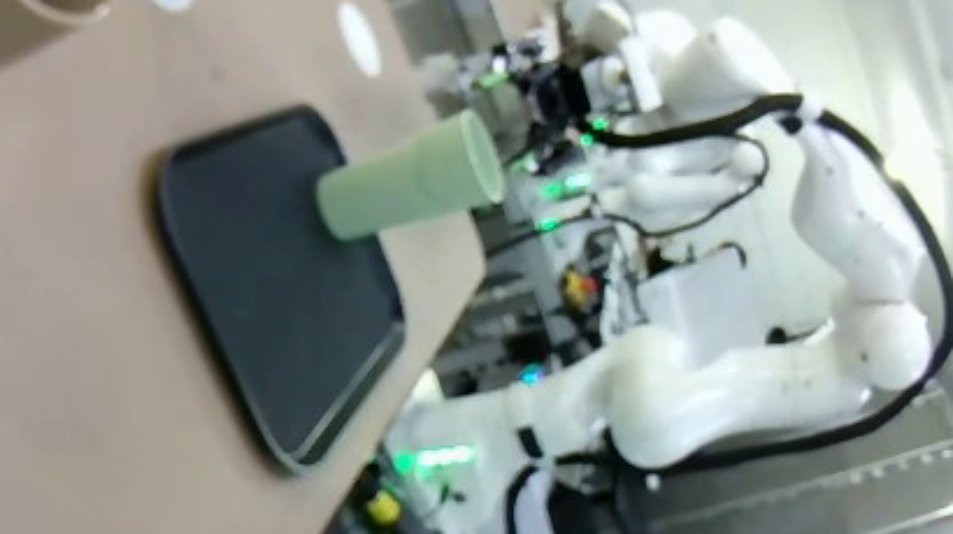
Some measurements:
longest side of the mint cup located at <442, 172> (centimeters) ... 18
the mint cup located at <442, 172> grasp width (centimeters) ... 7
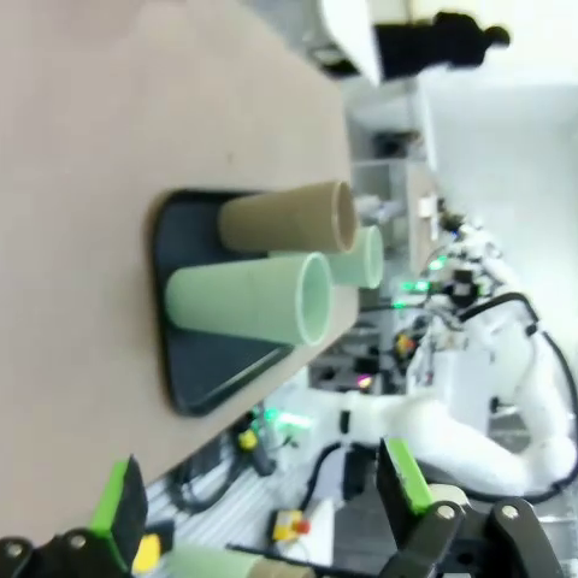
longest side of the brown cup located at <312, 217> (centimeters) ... 17
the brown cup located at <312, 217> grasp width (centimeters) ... 7
